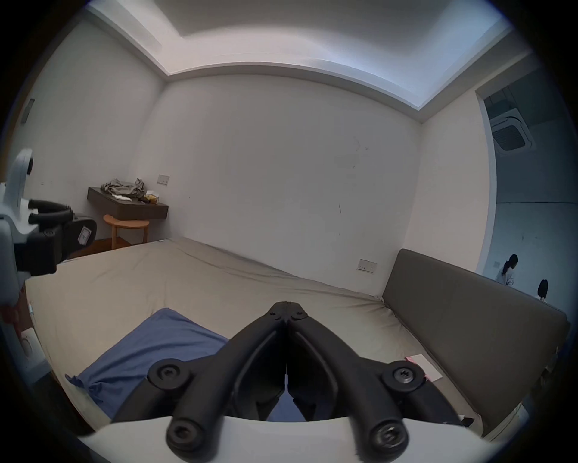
[request] What depth does the camera see point (243, 254) at (meters)?
[reply] 1.46 metres
[request] Quick check: how far is point (243, 254) from point (340, 129) (meters)?
[reply] 1.41 metres
[request] which one closer to camera, point (189, 130) or point (312, 294)?
[reply] point (312, 294)
[request] How far does point (194, 160) lie from the point of view of this shot (meters)?
[reply] 1.42 metres
